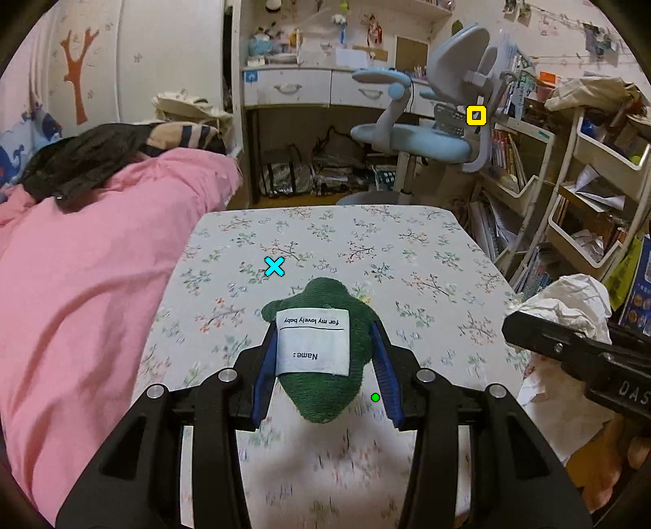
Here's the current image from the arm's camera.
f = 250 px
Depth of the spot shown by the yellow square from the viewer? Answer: 58.7 centimeters, roughly.
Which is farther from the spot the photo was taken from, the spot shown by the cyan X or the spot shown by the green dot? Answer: Probably the spot shown by the cyan X.
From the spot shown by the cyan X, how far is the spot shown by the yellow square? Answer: Looks like 77.7 centimeters.
